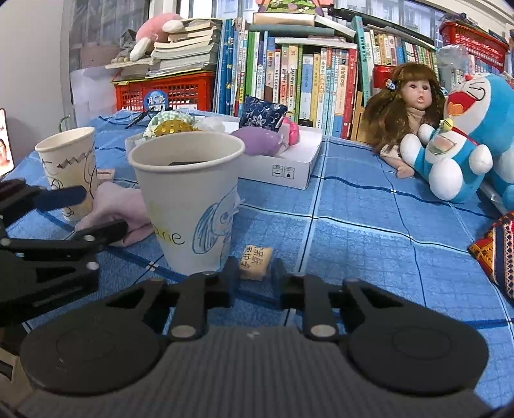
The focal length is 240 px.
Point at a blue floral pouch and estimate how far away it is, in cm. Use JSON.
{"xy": [262, 112], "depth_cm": 32.4}
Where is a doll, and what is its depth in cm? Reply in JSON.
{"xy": [404, 109], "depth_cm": 37.3}
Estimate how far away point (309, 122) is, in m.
0.583
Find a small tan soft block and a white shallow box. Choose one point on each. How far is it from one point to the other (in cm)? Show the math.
Small tan soft block: pixel (255, 262), depth ≈ 16.0 cm
White shallow box: pixel (289, 167), depth ≈ 27.1 cm
Difference across the image ≈ 9.1 cm
Depth difference = 27.1 - 16.0 = 11.1 cm
Straight-line distance = √(difference across the image² + depth difference²) = √(9.1² + 11.1²) = 14.4 cm
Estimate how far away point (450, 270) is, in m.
0.166
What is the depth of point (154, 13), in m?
0.654
